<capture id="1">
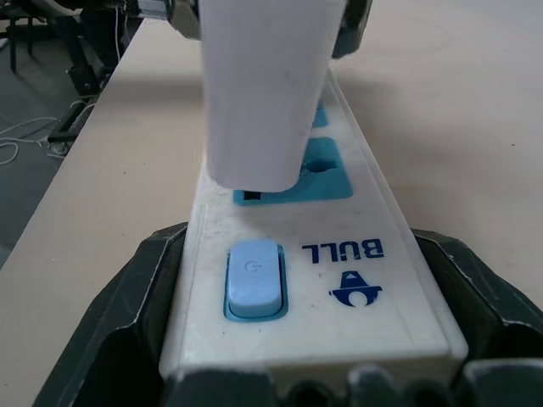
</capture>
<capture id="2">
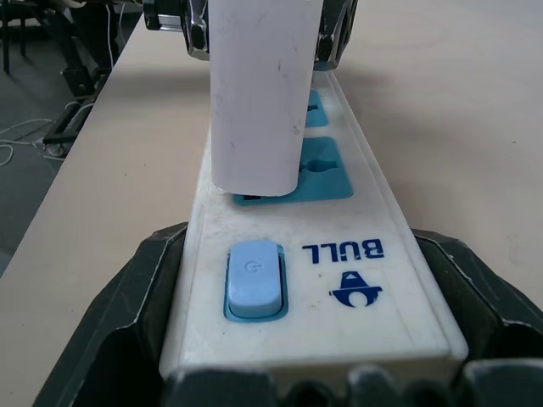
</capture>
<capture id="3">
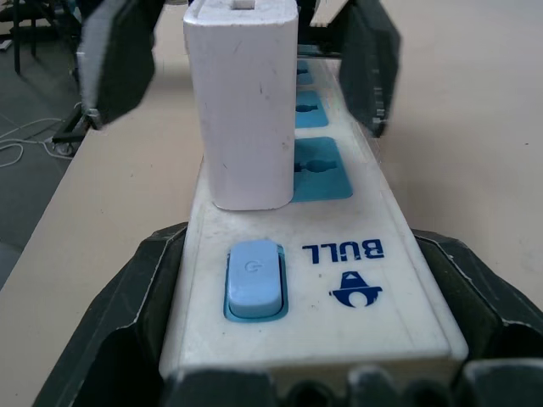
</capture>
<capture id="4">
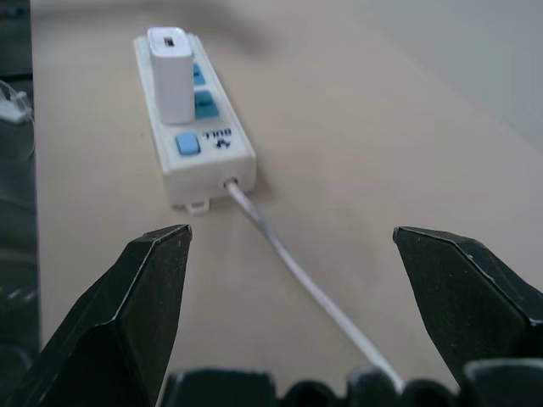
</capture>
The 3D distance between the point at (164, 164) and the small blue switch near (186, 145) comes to 1.9 centimeters.
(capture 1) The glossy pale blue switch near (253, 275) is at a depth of 6.8 centimeters.
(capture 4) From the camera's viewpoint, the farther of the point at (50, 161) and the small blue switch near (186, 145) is the point at (50, 161).
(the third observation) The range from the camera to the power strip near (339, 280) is 7.1 centimeters.
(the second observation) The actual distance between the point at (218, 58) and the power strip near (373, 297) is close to 6.0 centimeters.
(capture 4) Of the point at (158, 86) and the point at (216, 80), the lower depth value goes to the point at (158, 86).
